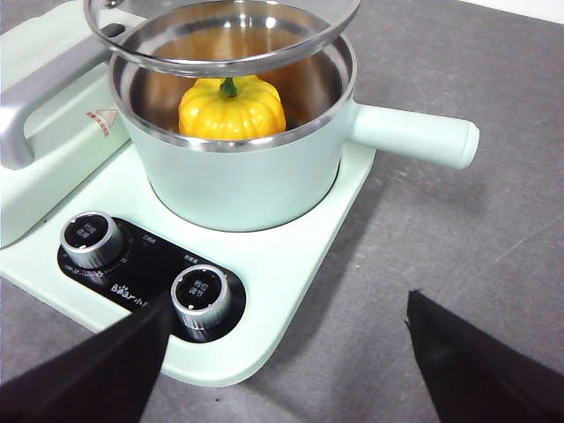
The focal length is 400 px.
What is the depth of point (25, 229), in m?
0.270
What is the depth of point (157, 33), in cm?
28.2
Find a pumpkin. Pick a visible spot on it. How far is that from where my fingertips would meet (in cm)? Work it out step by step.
Where the fingertips would meet: pixel (292, 305), depth ≈ 12.3 cm
Pumpkin: pixel (232, 107), depth ≈ 28.5 cm
Ahead = object depth - fingertip depth = 28.5 - 12.3 = 16.2 cm
Right of the fingertips ≈ -4.2 cm
Down from the fingertips ≈ -10.3 cm
Total distance = √(ahead² + right² + down²) = √(16.2² + (-4.2)² + (-10.3)²) = 19.7 cm
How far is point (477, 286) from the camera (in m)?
0.318
